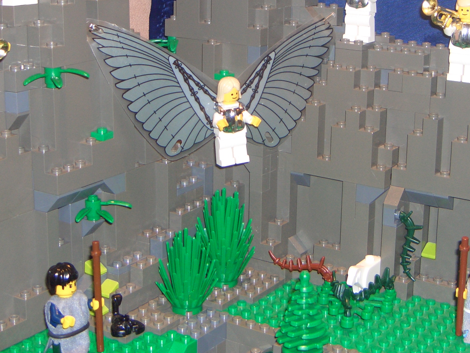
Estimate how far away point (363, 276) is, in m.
0.48
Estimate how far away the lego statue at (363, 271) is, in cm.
48.8
